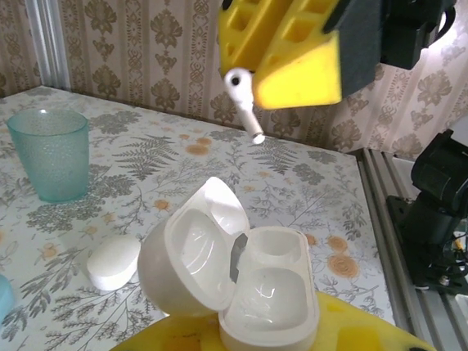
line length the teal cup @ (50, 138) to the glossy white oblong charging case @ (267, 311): 357 mm
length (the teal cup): 111 mm
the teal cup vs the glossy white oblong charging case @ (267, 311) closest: the glossy white oblong charging case
